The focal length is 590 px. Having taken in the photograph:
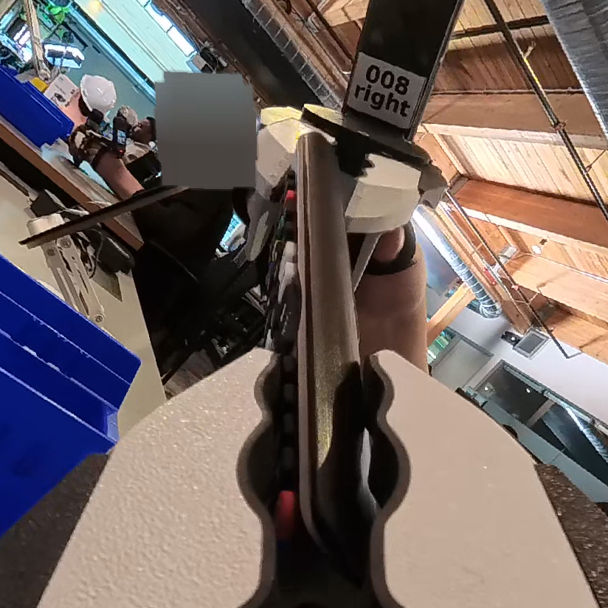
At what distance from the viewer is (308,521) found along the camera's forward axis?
0.102m

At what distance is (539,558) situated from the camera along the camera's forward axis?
0.072 meters

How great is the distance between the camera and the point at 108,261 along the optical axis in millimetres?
1638

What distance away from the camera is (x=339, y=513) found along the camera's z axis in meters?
0.103

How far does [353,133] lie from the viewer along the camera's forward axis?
12.34 inches

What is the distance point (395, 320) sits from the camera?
1.155ft

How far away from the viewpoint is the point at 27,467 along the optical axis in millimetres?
340

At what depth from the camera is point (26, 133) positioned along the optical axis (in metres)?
1.940
